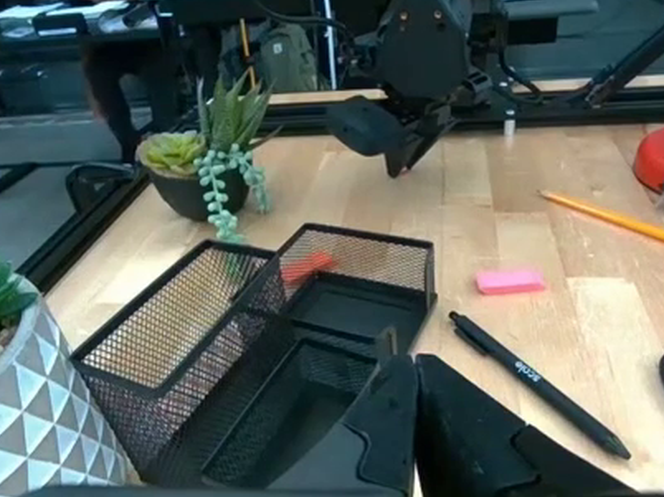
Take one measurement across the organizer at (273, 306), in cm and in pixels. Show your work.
True size ~ 21.3 cm
Edges: (128, 456), (380, 236)
Apparent size = sqrt((380 - 128)**2 + (456 - 236)**2) = 335 px
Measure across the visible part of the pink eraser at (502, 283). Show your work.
True size ~ 4.8 cm
Edges: (476, 283), (542, 283)
Apparent size = 542 - 476 = 66 px
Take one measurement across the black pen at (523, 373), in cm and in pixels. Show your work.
True size ~ 14.0 cm
Edges: (450, 316), (629, 457)
Apparent size = sqrt((629 - 450)**2 + (457 - 316)**2) = 228 px
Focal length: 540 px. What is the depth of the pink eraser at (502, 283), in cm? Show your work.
Depth = focal length * true size / apparent size = 540 * 4.8 / 66 = 39.3 cm
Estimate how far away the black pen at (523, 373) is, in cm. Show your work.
Depth = focal length * true size / apparent size = 540 * 14.0 / 228 = 33.2 cm
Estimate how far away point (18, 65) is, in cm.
335.0
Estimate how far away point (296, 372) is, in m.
0.328
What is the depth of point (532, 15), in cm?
85.3
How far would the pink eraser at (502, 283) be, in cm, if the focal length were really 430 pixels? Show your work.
Depth = focal length * true size / apparent size = 430 * 4.8 / 66 = 31.3 cm
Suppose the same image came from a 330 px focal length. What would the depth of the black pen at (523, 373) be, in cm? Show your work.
Depth = focal length * true size / apparent size = 330 * 14.0 / 228 = 20.3 cm
